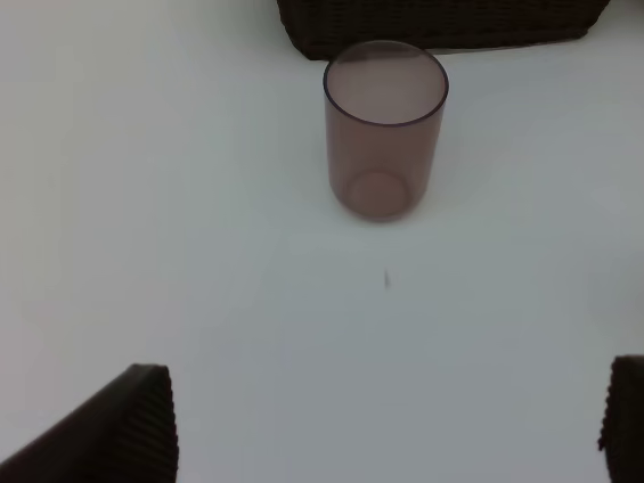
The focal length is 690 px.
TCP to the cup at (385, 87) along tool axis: 29.3 centimetres.
